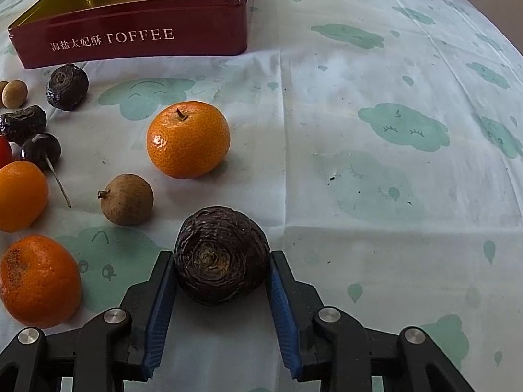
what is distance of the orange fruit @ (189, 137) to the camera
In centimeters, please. approx. 13.4 centimeters
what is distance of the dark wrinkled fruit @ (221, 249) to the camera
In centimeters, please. approx. 10.8 centimeters
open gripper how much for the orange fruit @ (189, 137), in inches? approx. 1.6 inches
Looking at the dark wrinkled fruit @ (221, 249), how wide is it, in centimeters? approx. 3.7 centimeters
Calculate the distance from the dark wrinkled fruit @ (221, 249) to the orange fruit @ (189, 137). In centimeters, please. approx. 5.4 centimeters
